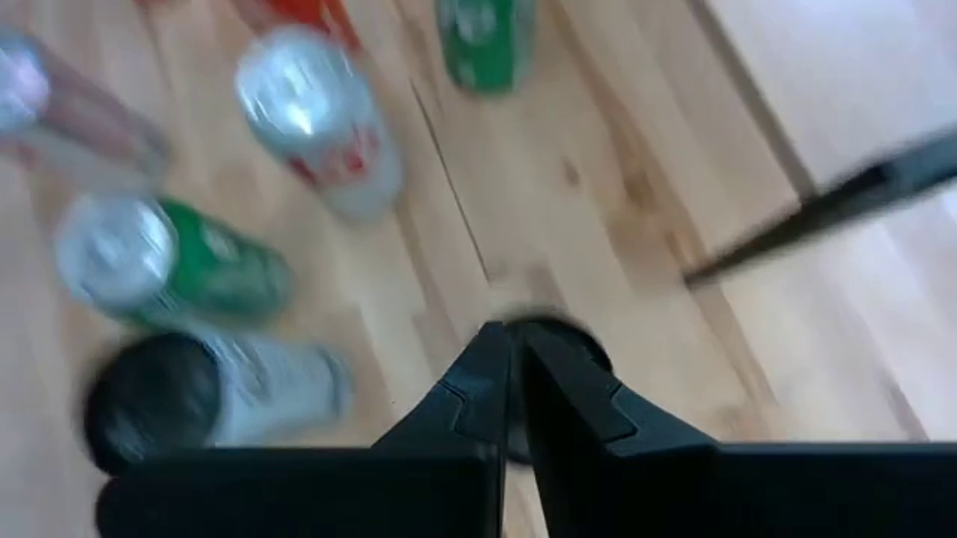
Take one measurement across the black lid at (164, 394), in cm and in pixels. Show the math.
Real size ≈ 5.1 cm
Edges: (84, 420), (219, 377)
Apparent size = √((219 − 84)² + (420 − 377)²) = 142 px
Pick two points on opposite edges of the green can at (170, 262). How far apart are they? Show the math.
Real size ≈ 12.5 cm
Edges: (56, 251), (291, 275)
Apparent size = √((291 − 56)² + (275 − 251)²) = 236 px
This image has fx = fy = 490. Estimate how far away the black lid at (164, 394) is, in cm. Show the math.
Depth = focal length × real size ÷ apparent size = 490 × 5.1 ÷ 142 = 17.6 cm
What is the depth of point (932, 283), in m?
0.314
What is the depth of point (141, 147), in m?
0.329
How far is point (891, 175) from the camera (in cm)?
15.2
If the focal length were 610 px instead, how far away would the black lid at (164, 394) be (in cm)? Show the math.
Depth = focal length × real size ÷ apparent size = 610 × 5.1 ÷ 142 = 21.9 cm
